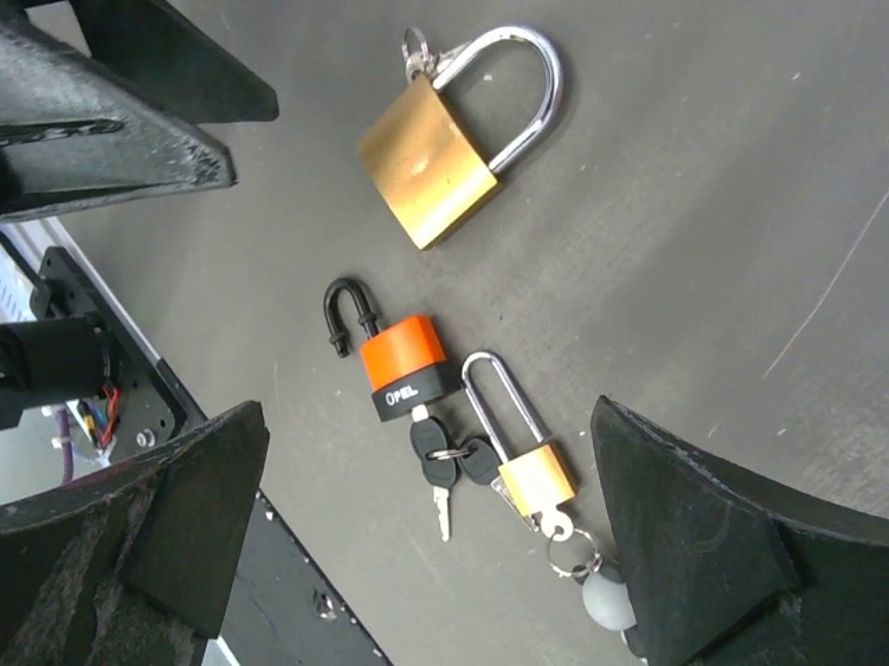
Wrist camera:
Prompt: Which way in the image, up or down, should the robot move the bigger padlock at (427,169) to put it at the smaller padlock at (538,484)?
Response: Down

Prompt: As seen in the frame, should the key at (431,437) be carried up or down to reach the bigger padlock at (427,169)?
Response: Up

Prompt: The orange-and-black padlock at (411,373) is the goal: which vertical direction on screen gets the bigger padlock at (427,169) there?
Response: Down

